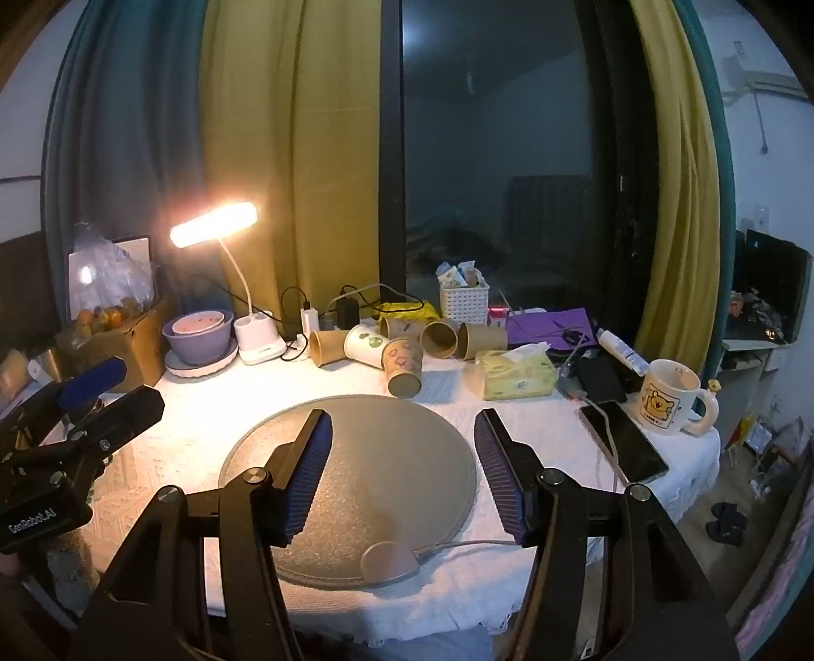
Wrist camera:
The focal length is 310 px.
The purple bowl seen at [202, 347] is offset from the mug seen at [660, 404], in the camera's directions, by 753mm left, 73mm up and 196mm forward.
the on-screen vertical direction for getting the white basket seen at [462, 304] to the mug is down
the location of the mug seen at [660, 404] relative to the paper cup seen at [402, 356], in camera left/right, up/down, forward/back: 363mm right, 65mm down and 169mm back
For the white basket seen at [462, 304] to end up where the desk lamp seen at [261, 342] is, the camera-frame move is 426mm left, 81mm down and 25mm back.
